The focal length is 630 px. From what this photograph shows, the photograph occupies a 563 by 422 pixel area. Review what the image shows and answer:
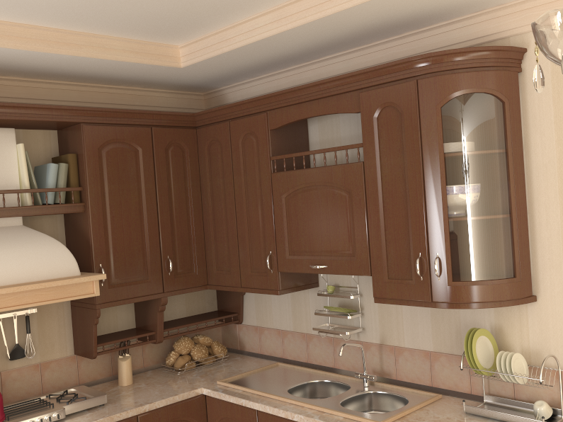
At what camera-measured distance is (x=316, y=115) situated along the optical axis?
9.79ft

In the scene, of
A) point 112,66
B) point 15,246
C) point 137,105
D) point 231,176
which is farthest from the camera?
point 137,105

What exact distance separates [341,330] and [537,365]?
3.45ft

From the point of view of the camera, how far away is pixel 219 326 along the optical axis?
381 cm

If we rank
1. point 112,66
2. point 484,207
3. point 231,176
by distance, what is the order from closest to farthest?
point 484,207
point 112,66
point 231,176

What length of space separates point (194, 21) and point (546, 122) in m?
1.55

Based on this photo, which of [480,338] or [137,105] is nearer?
[480,338]

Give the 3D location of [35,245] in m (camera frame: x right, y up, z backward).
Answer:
(-1.16, -0.16, -2.96)

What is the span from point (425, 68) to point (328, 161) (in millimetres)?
933

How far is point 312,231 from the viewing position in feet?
9.95

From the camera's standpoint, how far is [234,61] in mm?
3213

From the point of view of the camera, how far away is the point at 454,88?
97.4 inches

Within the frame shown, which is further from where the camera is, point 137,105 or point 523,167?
point 137,105

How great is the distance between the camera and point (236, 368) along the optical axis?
3.59 metres

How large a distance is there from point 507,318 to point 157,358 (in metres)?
2.06

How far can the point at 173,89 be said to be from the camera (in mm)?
3826

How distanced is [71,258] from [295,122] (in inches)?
52.8

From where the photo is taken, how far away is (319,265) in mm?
3006

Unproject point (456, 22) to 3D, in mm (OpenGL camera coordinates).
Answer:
(752, 812, -2711)

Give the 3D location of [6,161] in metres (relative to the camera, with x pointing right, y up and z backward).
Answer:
(-1.32, 0.24, -3.01)

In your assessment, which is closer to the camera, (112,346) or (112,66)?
(112,66)

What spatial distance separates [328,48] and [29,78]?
1551 mm

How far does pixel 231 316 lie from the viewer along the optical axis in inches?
153
